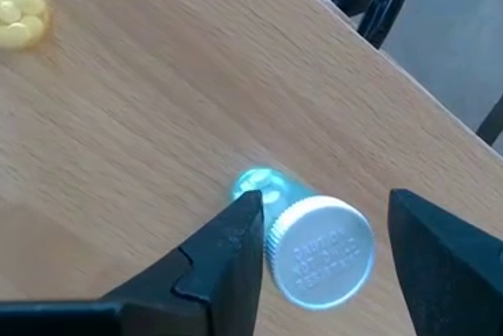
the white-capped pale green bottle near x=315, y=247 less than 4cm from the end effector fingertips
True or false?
True.
